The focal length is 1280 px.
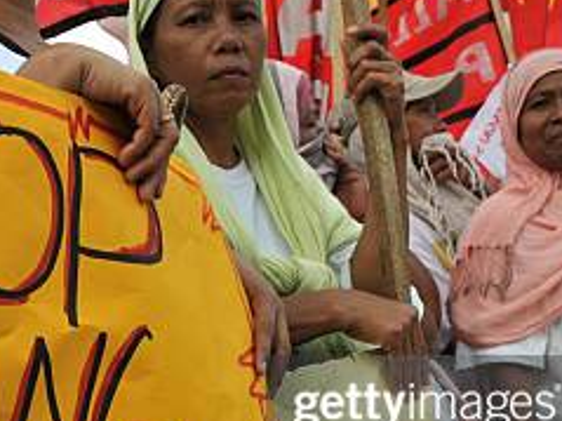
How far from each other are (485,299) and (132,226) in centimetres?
162

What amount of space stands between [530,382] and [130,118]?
1573mm

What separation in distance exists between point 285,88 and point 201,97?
1942 millimetres

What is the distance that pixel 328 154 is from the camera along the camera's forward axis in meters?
3.35

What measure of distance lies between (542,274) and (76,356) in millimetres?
1773

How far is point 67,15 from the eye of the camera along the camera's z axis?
3.75 m

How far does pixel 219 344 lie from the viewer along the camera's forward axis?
1463 millimetres

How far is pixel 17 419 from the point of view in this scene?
122cm

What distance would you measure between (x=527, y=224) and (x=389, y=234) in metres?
1.12

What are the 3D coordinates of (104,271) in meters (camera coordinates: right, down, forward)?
(-0.19, 0.06, 1.35)

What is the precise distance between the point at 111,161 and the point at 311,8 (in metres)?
4.21

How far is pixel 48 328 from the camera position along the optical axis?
1273 mm

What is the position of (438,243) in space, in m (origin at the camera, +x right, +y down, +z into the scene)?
(0.40, 0.08, 3.32)

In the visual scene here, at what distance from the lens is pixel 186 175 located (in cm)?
154

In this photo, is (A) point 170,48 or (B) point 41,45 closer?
(B) point 41,45

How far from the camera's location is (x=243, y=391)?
148 cm

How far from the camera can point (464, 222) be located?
11.8 ft

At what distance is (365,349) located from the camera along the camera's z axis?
6.38 ft

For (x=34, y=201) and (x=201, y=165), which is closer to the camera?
(x=34, y=201)

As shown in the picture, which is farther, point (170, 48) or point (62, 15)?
point (62, 15)

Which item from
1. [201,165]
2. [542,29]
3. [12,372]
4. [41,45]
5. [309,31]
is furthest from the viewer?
[542,29]

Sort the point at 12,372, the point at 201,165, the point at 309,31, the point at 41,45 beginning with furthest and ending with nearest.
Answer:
the point at 309,31 > the point at 201,165 > the point at 41,45 > the point at 12,372

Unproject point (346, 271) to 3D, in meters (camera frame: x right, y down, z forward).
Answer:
(0.10, 0.10, 2.08)
